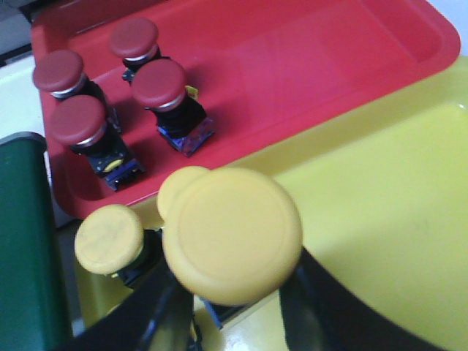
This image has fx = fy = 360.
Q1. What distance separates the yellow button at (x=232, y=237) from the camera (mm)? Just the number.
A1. 82

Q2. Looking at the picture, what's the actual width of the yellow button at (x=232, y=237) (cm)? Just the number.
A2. 3.3

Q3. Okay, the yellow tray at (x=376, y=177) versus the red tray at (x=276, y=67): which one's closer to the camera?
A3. yellow tray

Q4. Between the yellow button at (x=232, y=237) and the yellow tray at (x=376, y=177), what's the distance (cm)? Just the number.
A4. 21.4

